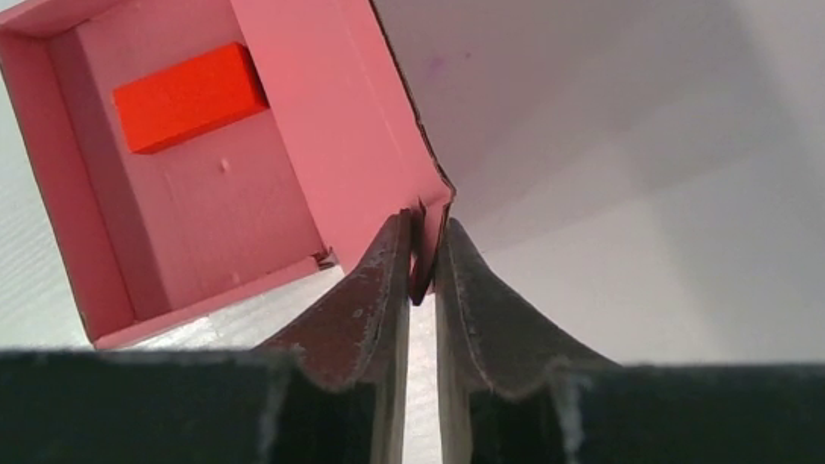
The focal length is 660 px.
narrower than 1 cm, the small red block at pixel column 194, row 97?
no
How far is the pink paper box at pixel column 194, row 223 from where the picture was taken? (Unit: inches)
about 9 in
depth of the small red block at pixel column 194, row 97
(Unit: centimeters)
about 23 cm
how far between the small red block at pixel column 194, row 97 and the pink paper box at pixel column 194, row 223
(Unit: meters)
about 0.05 m
